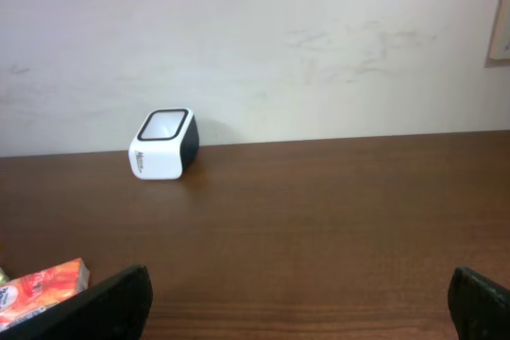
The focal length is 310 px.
Checking: how far is the orange snack packet from my camera right now?
A. 1362 millimeters
B. 284 millimeters
C. 479 millimeters
D. 808 millimeters
Answer: B.
By how much, and which way, is the orange snack packet off to the side of the gripper?
A. right 250 millimeters
B. left 250 millimeters
Answer: B.
Does the robot need to move its hand up or down, as its camera sees things, to point at the orange snack packet?
A. down
B. up
Answer: A.
